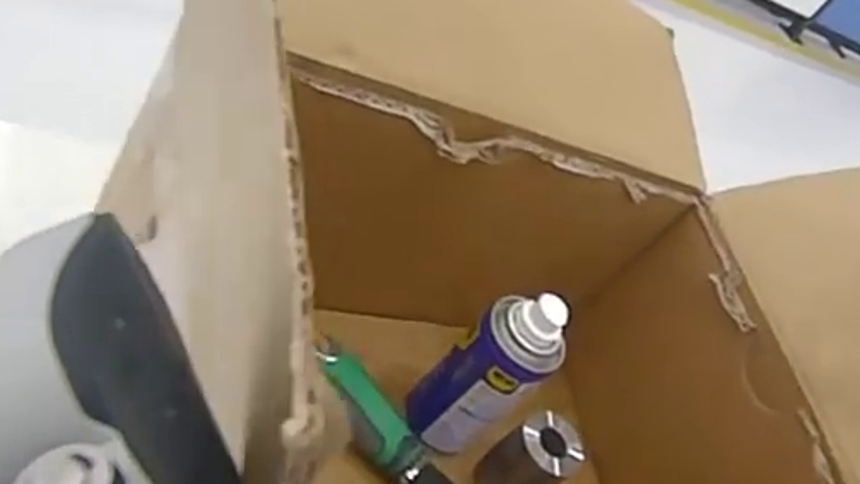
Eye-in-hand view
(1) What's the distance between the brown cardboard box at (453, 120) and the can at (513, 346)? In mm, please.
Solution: 111 mm.
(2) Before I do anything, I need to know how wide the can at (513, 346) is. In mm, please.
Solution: 43 mm.
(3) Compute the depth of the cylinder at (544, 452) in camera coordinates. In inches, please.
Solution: 17.0 in.
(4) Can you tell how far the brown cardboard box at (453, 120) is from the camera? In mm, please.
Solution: 382 mm.
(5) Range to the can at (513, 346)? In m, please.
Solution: 0.395 m.
